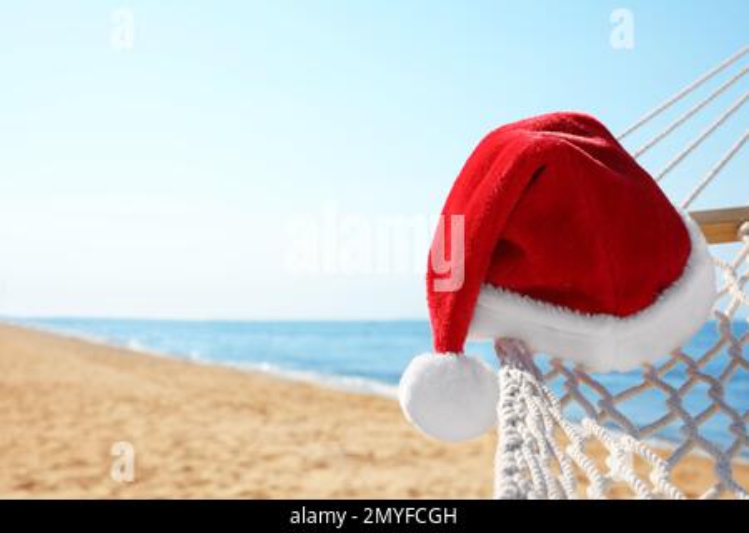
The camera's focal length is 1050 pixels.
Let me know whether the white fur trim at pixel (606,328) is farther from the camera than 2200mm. No.
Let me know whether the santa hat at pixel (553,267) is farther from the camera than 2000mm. No.
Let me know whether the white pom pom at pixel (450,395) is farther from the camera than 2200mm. No.
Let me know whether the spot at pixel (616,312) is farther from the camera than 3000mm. No.
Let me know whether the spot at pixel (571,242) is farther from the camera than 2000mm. No.
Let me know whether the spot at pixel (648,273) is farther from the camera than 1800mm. No.
